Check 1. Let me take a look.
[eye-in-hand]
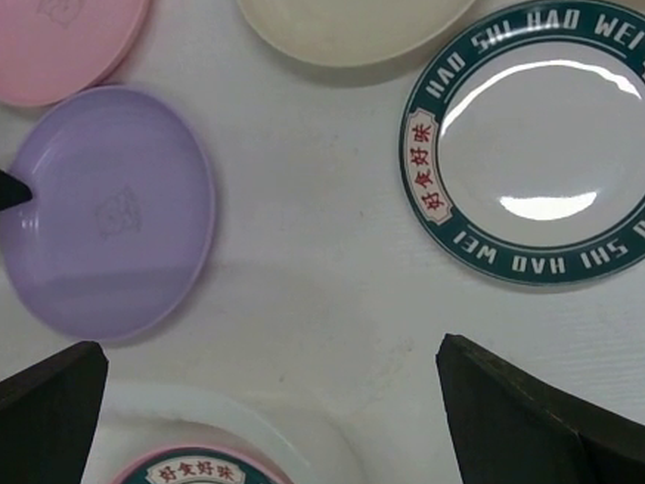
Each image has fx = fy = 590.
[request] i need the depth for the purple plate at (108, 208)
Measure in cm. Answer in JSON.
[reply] {"value_cm": 46.5}
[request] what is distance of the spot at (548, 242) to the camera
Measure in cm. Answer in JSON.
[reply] {"value_cm": 37.1}
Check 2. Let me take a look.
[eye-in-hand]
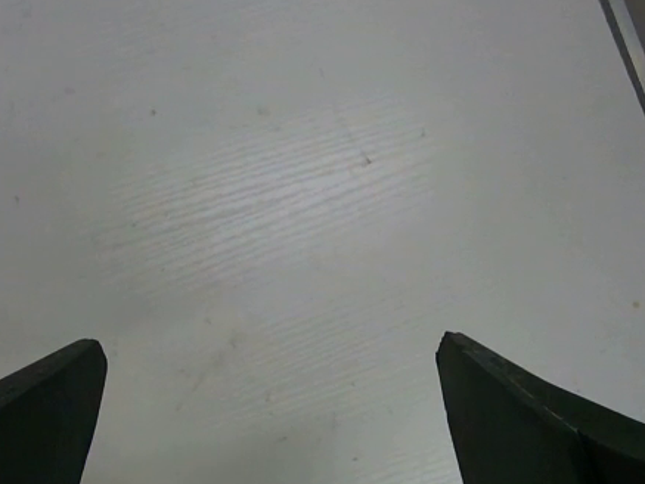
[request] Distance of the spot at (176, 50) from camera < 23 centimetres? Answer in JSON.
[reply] {"value": false}
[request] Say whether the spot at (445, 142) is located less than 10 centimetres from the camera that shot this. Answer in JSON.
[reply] {"value": false}
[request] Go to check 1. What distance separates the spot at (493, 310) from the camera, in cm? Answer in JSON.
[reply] {"value_cm": 38.0}
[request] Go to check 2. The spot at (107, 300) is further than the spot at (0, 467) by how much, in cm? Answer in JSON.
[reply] {"value_cm": 21.4}
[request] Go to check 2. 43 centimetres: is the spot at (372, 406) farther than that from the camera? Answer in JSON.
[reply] {"value": false}
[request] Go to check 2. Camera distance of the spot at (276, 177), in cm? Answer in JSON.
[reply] {"value_cm": 32.7}
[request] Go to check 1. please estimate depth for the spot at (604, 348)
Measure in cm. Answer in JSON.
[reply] {"value_cm": 36.0}
